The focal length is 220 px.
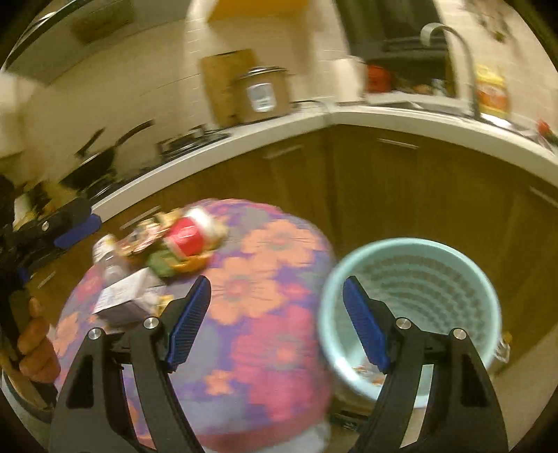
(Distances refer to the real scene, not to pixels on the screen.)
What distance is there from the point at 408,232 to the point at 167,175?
0.80m

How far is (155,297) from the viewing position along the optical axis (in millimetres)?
228

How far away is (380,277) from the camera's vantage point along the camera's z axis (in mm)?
350

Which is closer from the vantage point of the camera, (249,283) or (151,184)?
(249,283)

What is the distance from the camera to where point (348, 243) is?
1016mm

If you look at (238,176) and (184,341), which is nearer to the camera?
(184,341)

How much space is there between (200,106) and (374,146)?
88.6 cm

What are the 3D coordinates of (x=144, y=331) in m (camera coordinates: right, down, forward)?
(-0.053, 0.041, 0.065)

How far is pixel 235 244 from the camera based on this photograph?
1.090 feet

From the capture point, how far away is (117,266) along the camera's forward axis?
320 mm

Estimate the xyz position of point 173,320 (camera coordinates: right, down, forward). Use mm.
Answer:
(-44, 39, 76)

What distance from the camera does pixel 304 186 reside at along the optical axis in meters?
0.78

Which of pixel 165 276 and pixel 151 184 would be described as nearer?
pixel 165 276

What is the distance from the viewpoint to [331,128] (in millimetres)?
725

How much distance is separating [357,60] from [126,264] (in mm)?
1049

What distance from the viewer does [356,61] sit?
668 mm

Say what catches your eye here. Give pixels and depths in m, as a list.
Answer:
- basket [412,307]: 0.356 m
- red cup [187,239]: 0.306 m
- table [258,314]: 0.218 m
- white box [122,303]: 0.201 m

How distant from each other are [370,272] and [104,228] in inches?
26.97
